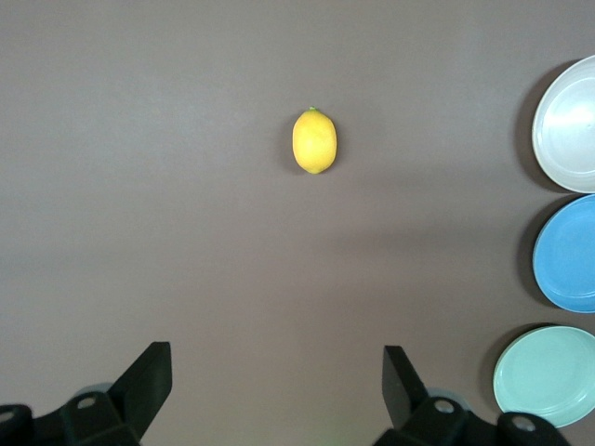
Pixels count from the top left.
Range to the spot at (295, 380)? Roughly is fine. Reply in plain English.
About 0.63 m.
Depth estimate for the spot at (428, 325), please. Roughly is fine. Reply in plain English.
Approximately 0.61 m.
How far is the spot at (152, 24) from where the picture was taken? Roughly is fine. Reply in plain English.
I'd estimate 0.51 m.
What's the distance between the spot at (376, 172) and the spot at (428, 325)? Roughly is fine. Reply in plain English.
Best guess: 0.28 m.
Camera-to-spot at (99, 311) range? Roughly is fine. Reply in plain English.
It's about 0.60 m away.
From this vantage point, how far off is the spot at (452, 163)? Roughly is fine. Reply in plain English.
It's 0.55 m away.
